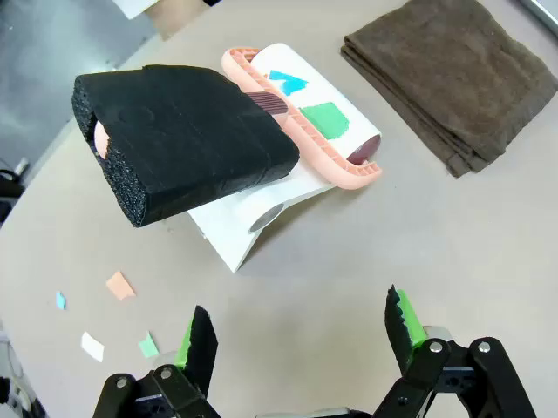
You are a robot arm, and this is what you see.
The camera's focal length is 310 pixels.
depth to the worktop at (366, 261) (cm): 23.2
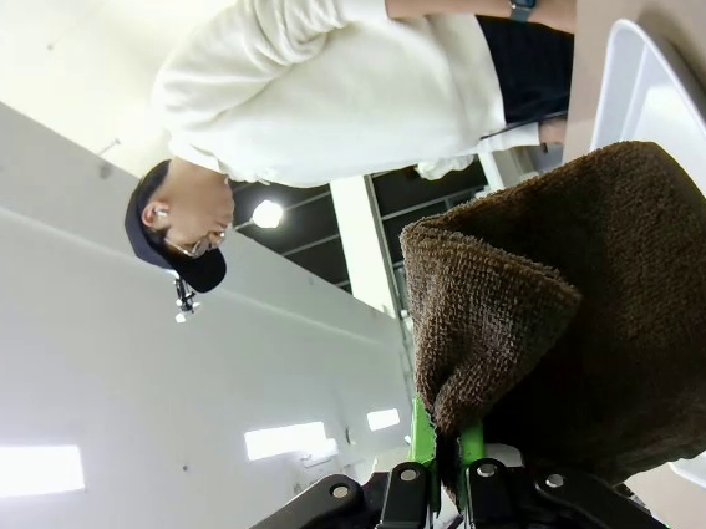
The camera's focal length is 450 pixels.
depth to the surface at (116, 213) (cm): 205.2
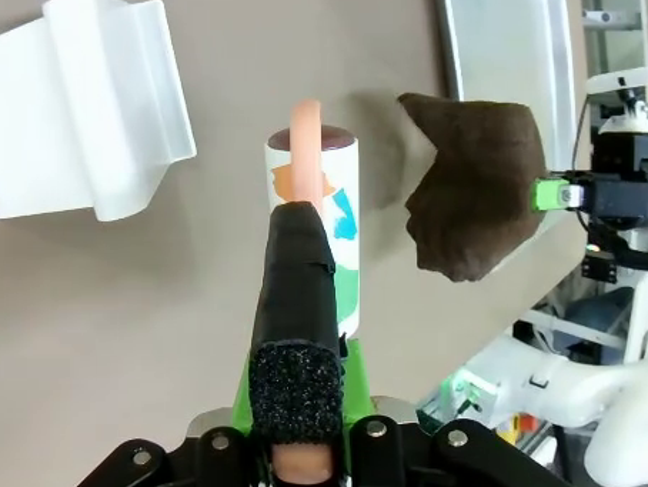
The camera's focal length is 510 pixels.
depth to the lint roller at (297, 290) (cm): 13.4
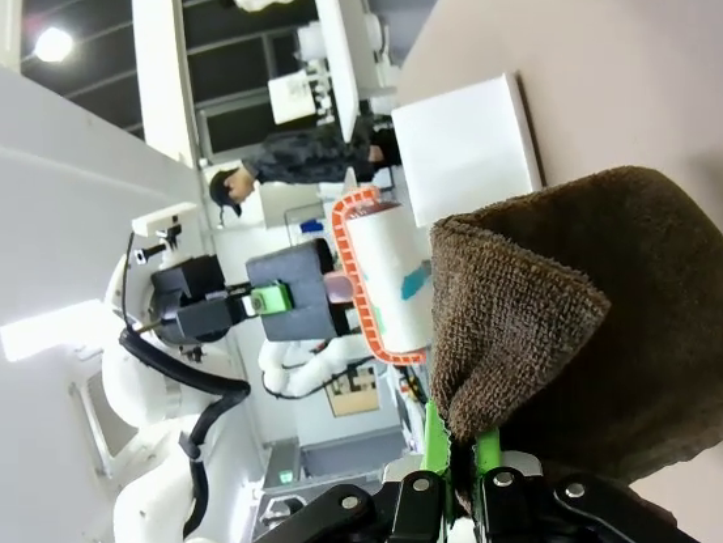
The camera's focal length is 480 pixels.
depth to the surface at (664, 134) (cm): 20.0
